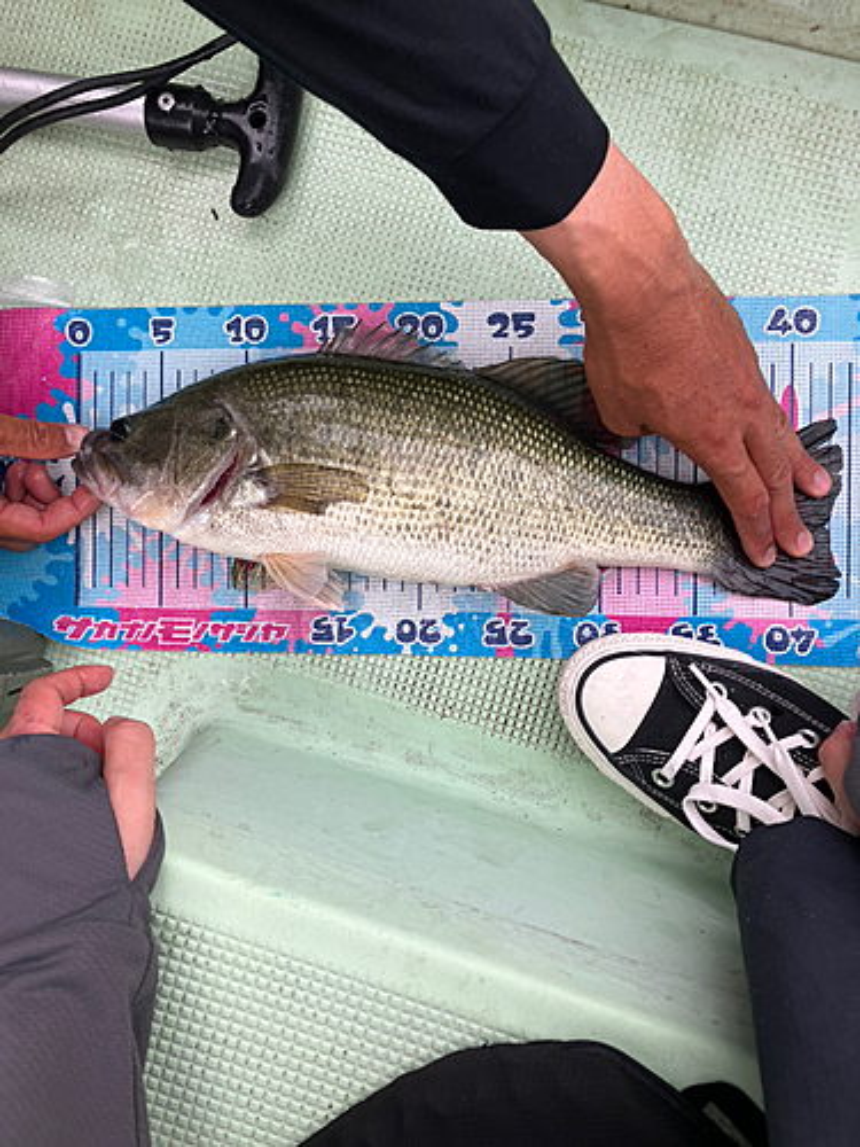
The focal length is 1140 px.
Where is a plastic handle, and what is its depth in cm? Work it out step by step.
Location: (237, 131)
Edges: (147, 99), (292, 152)
Size in the image = sqrt((292 - 147)^2 + (152 - 99)^2) = 154 px
Real size: about 8.4 cm
Distance = focal length * real size / size in the image = 1140 * 8.4 / 154 = 62.2 cm
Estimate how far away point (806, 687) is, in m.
0.624
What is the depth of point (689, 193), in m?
0.638
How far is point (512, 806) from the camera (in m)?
0.638
